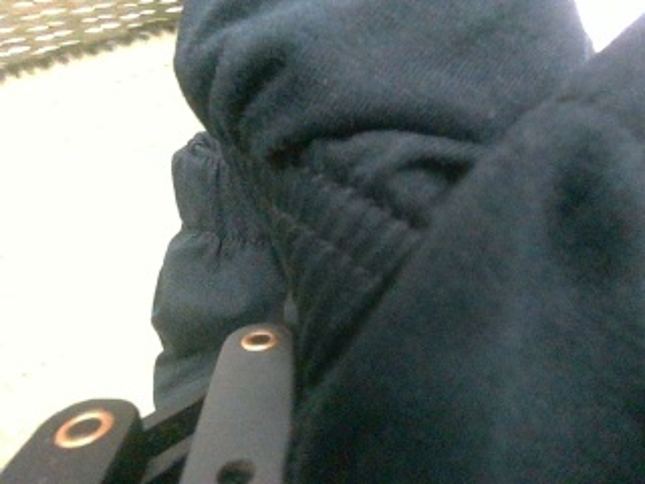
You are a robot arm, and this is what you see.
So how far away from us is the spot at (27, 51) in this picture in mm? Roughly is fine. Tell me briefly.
Roughly 298 millimeters.
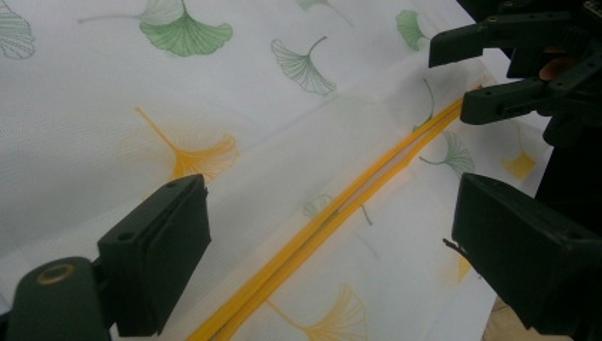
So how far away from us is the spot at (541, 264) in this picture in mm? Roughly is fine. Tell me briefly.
Roughly 65 millimeters.
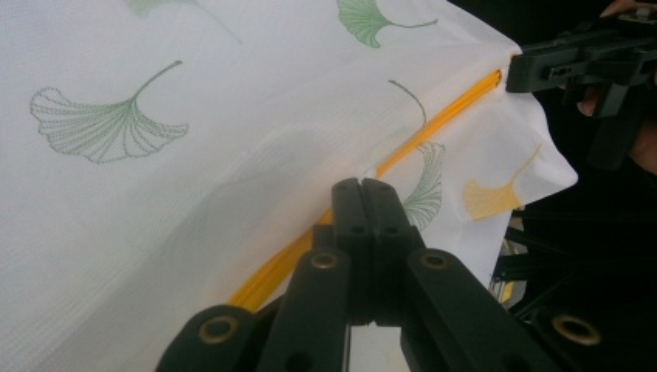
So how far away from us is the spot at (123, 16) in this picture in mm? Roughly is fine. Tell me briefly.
Roughly 144 millimeters.
